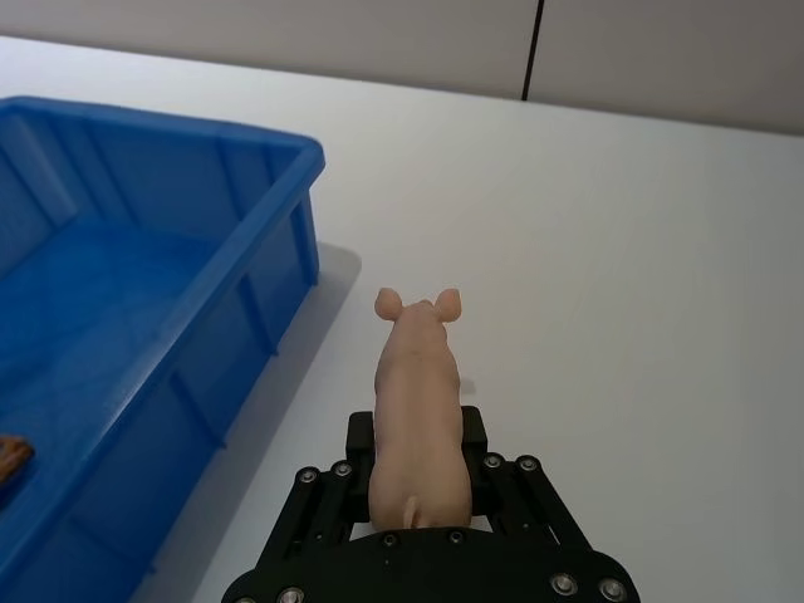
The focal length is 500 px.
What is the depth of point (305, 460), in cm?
19.3
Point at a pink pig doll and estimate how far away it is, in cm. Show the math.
Pixel: (415, 364)
Opposite edges: (374, 409), (459, 406)
Size in the image = sqrt((459 - 374)**2 + (409 - 406)**2) = 85 px
Real size ~ 2.7 cm
Depth = focal length * real size / size in the image = 500 * 2.7 / 85 = 15.9 cm
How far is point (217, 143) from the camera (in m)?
0.227
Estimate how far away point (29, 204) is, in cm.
26.3
